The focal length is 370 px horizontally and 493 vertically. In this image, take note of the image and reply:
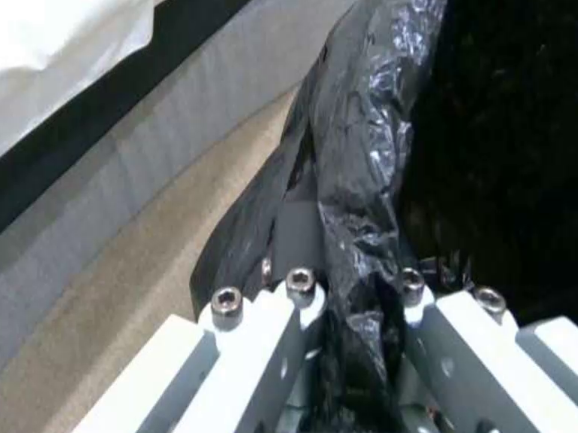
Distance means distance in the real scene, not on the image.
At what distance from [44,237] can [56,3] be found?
0.283 meters

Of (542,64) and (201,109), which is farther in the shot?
(201,109)

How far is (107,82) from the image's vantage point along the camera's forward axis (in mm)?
410

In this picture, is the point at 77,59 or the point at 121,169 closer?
the point at 77,59

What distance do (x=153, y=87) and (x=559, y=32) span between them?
1.498 ft

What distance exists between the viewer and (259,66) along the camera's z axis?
27.04 inches

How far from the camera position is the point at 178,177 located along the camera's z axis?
2.155 feet

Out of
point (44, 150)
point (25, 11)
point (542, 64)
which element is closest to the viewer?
point (542, 64)

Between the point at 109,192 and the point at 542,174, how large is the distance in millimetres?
530

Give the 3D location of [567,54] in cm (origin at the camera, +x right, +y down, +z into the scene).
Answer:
(13.2, -5.8, 16.6)

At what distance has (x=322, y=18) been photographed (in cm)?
74.9

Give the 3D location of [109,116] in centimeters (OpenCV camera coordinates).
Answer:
(-21.3, -9.0, 43.7)

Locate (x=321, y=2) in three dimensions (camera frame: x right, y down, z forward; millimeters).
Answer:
(67, -325, 725)

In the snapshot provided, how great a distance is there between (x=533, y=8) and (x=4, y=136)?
379 millimetres

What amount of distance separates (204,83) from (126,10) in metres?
0.256

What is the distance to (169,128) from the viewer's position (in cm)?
58.4

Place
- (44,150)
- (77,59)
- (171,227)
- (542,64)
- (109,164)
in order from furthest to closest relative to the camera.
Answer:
1. (171,227)
2. (109,164)
3. (44,150)
4. (77,59)
5. (542,64)

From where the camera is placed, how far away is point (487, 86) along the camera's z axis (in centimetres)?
18.8

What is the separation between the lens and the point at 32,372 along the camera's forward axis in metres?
0.501

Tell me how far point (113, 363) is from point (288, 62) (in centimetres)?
50.9

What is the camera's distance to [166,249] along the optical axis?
592mm

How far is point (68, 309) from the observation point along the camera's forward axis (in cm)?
54.2

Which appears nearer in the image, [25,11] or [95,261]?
[25,11]
